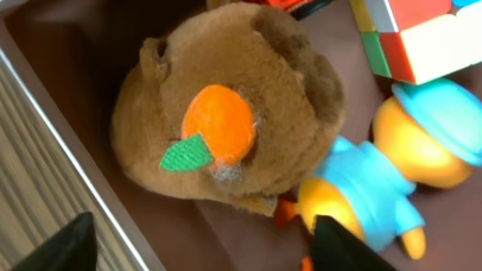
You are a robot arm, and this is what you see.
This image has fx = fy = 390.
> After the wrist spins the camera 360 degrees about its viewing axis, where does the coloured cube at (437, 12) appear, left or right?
right
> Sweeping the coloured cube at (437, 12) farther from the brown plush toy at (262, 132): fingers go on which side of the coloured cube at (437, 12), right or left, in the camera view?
left
